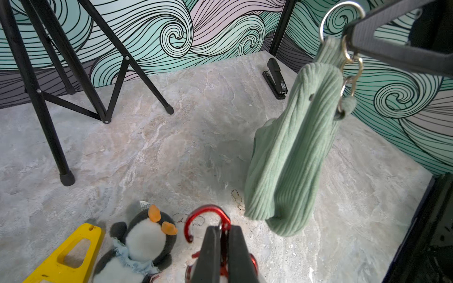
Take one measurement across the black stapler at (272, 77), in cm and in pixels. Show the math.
Physical span ≈ 14.4 cm
Endpoints: (267, 62), (281, 99)
Apparent span = √((281 − 267)² + (99 − 62)²) = 40 px
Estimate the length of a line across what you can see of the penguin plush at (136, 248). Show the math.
Physical span ≈ 8.4 cm
Endpoints: (113, 239), (171, 262)
Apparent span = √((171 − 113)² + (262 − 239)²) = 62 px
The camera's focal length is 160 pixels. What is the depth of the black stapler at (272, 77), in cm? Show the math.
Distance from the camera = focal length × physical span ÷ apparent span = 160 × 14.4 ÷ 40 = 57.6 cm
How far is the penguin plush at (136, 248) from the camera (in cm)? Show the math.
Distance from the camera = focal length × physical span ÷ apparent span = 160 × 8.4 ÷ 62 = 21.7 cm
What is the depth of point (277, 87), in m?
0.540
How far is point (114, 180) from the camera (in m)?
0.314
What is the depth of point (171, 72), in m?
0.543
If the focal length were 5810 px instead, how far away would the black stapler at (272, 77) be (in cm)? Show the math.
Distance from the camera = focal length × physical span ÷ apparent span = 5810 × 14.4 ÷ 40 = 2091.6 cm
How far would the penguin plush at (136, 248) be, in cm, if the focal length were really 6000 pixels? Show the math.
Distance from the camera = focal length × physical span ÷ apparent span = 6000 × 8.4 ÷ 62 = 812.9 cm
